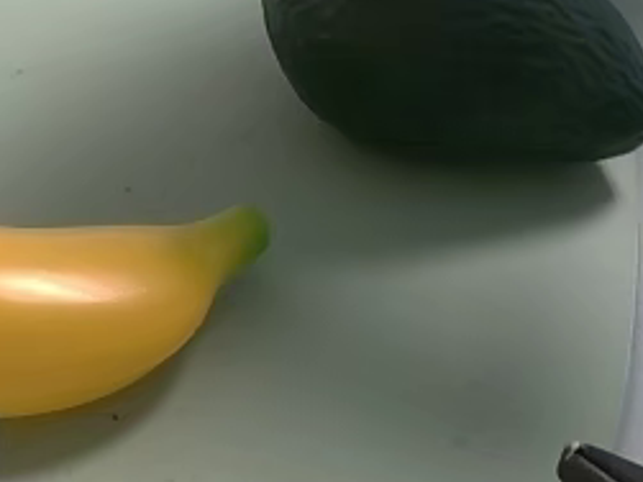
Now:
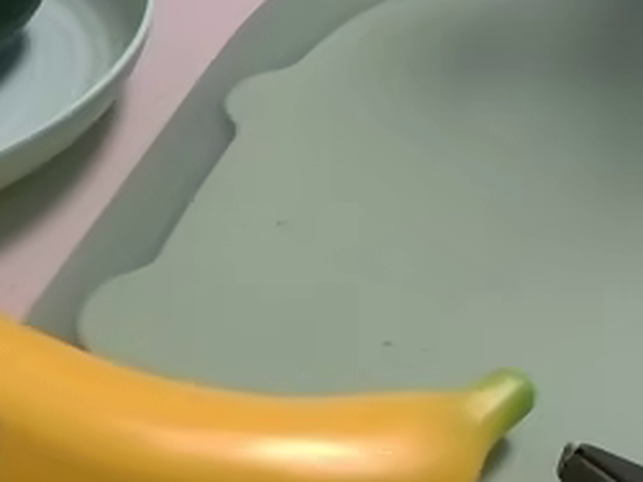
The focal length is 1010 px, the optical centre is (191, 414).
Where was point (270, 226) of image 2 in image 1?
[9, 73]
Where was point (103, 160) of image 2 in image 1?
out of view
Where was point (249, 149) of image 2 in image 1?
out of view
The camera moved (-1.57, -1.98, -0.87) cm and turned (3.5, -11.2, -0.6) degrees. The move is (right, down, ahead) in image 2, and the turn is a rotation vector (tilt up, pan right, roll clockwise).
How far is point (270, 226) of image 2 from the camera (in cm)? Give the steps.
In image 1: (9, 73)
Lens distortion: small
Corrected for the turn = (9, 73) rotated by (-3.5, 11.2, 0.6) degrees = (213, 144)
Parallax in y = 144 - 226 = -82 px
Pixels from centre = 144 - 414 = -270 px
Depth = (focal length × move down - pixels from centre × move ahead) / parallax = (1010 × (-1.98) - (-270) × (-0.87)) / (-82) = (-1999.8 - 234.9) / (-82) = -2234.7 / (-82) = 27.3 cm
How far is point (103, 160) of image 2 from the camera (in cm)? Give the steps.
In image 1: out of view, so can't triangulate
Depth by eye ≈ 29.3 cm
